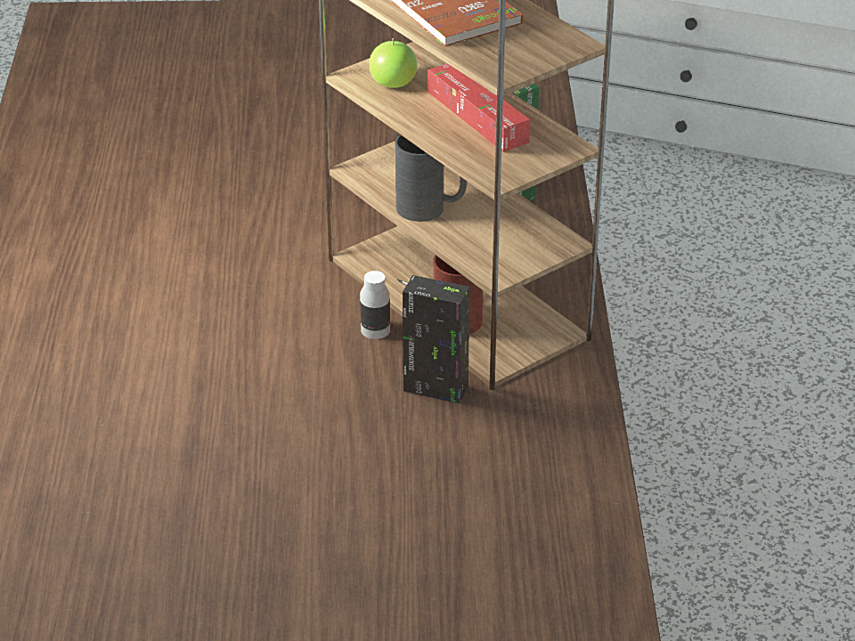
the box @ <477, 106> depth estimate = 2.57 m
the mug @ <420, 182> distance from viewpoint = 2.66 m
the bottle @ <375, 306> camera range = 2.72 m
depth to the surface at <468, 122> = 2.60 m
Euclidean the bottle @ <375, 306>–the mug @ <420, 182> = 0.20 m
